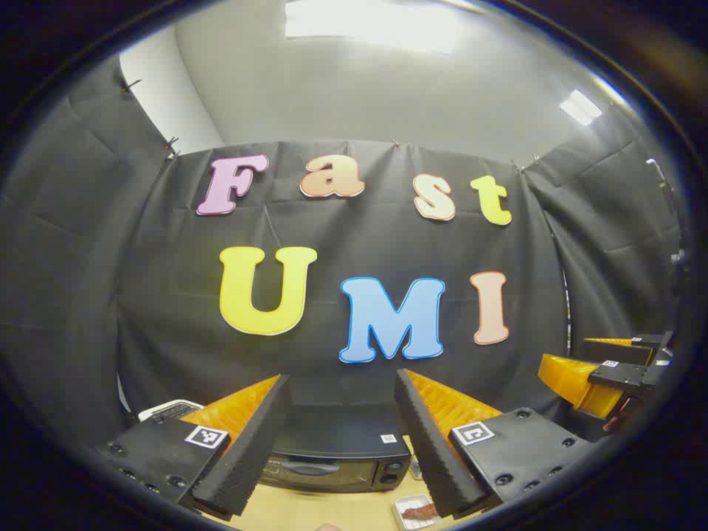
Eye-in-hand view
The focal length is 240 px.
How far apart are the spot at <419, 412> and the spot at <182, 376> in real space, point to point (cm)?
My estimate is 95.1 cm.

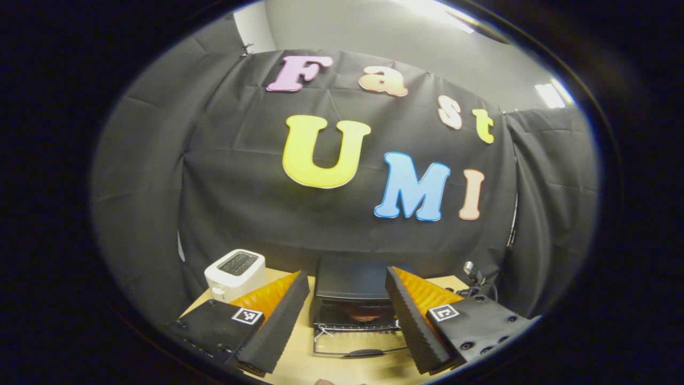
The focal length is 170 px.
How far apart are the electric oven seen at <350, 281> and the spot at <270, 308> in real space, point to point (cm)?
My estimate is 40.2 cm.

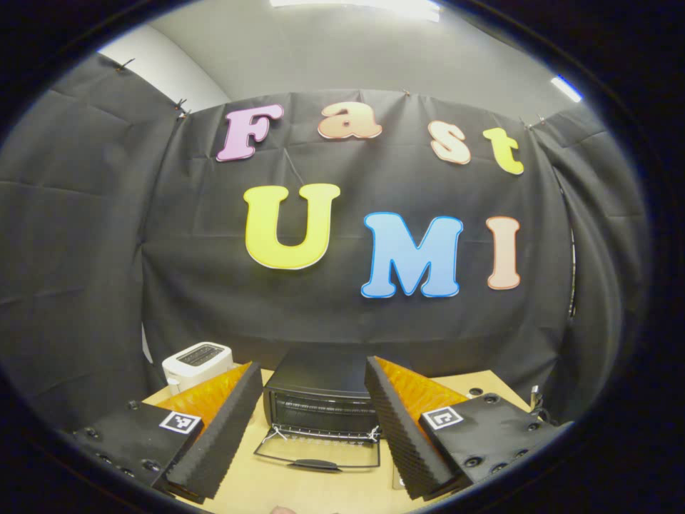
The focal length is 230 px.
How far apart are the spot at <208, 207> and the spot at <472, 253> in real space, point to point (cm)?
My estimate is 106.4 cm.

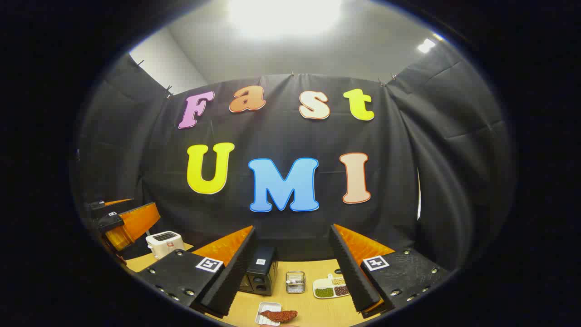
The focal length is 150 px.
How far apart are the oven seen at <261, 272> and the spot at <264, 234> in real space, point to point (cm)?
My estimate is 32.8 cm.

